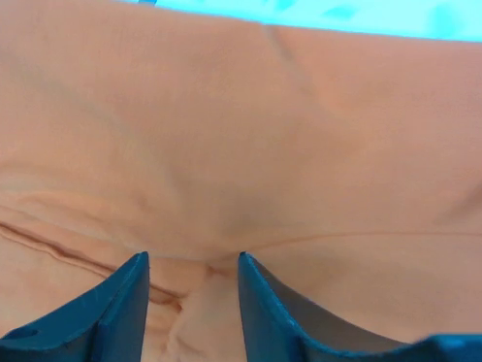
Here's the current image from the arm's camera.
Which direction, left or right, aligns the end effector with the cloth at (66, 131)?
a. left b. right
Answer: a
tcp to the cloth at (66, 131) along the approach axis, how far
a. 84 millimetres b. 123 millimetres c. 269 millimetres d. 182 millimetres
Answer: a
